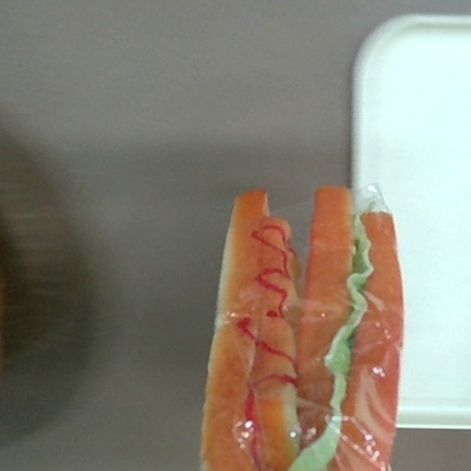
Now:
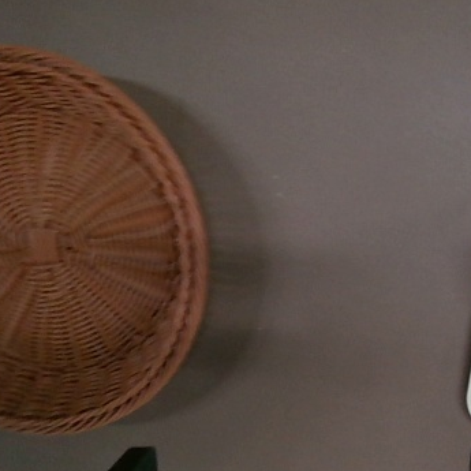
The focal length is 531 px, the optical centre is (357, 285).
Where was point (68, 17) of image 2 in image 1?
out of view
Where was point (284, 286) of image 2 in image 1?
[115, 284]
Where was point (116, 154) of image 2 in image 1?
out of view
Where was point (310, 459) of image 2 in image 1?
[193, 470]
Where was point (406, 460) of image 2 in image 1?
hidden
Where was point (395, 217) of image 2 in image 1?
[231, 185]
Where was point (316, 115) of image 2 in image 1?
[100, 61]
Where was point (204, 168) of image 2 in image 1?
out of view
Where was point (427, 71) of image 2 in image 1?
out of view
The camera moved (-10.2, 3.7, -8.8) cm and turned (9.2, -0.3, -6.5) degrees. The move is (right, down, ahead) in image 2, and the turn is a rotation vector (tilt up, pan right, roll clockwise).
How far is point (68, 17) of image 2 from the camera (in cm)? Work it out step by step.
In image 1: out of view, so can't triangulate
Depth by eye ≈ 40.9 cm
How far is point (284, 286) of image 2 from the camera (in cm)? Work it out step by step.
In image 1: (115, 284)
Lens distortion: small
With the camera's turn undone = (115, 284) rotated by (-9.2, 0.3, 6.5) degrees = (113, 342)
Parallax in x = 113 − 284 = -171 px
Pixels from centre = 113 − 357 = -244 px
Depth = (focal length × move right − pixels from centre × move ahead) / parallax = (531 × (-10.2) − (-244) × (-8.8)) / (-171) = (-5416.2 − 2147.2) / (-171) = -7563.4 / (-171) = 44.2 cm
